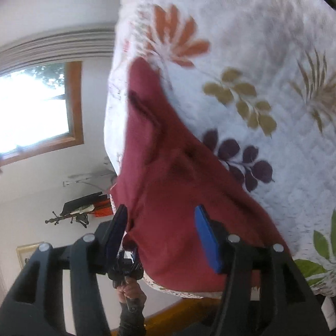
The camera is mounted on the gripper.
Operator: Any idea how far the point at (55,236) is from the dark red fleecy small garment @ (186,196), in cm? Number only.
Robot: 268
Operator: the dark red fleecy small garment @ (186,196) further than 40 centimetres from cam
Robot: no
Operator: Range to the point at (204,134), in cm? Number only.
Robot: 19
